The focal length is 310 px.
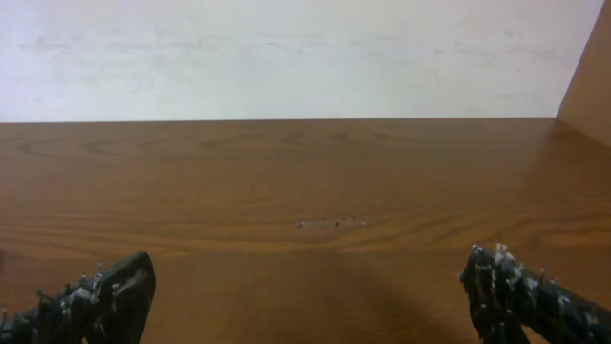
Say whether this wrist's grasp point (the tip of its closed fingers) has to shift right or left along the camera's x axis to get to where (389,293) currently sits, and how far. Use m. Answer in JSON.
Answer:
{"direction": "right", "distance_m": 0.079}

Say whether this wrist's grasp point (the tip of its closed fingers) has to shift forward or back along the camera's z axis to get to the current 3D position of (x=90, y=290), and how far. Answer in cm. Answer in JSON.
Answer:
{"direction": "back", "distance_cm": 2.4}

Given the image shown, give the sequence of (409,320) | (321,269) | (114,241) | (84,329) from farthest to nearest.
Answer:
(114,241) → (321,269) → (409,320) → (84,329)

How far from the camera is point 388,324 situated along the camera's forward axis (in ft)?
0.838

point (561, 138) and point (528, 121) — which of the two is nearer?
point (561, 138)

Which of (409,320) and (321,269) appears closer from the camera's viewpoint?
(409,320)

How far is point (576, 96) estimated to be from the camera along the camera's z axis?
584 mm

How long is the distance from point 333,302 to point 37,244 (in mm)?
317

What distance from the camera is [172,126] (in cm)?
57.8

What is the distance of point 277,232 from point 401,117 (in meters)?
0.395

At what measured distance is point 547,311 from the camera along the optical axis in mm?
64

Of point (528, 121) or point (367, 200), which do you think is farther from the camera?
point (528, 121)

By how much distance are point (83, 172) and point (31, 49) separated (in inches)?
10.47

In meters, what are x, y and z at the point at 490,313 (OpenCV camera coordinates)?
(0.051, 0.039, 0.084)

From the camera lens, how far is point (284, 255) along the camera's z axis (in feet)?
1.042

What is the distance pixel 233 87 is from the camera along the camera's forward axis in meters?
0.573

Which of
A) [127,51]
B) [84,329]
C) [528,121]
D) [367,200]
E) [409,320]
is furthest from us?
[528,121]

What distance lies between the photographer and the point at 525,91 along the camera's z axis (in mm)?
602

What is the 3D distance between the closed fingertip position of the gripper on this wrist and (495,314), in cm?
5.4

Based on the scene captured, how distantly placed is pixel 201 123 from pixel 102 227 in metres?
0.290

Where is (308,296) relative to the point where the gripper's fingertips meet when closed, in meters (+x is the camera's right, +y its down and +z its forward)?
(0.006, 0.078, 0.183)

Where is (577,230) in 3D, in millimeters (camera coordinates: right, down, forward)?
(314, 69, 351)

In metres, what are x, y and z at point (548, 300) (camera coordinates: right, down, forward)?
(0.051, 0.027, 0.064)

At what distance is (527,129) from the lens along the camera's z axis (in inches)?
22.94

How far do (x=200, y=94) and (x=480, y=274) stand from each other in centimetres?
57.0

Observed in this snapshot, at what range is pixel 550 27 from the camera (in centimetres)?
54.4

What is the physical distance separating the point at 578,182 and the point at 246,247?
0.463 metres
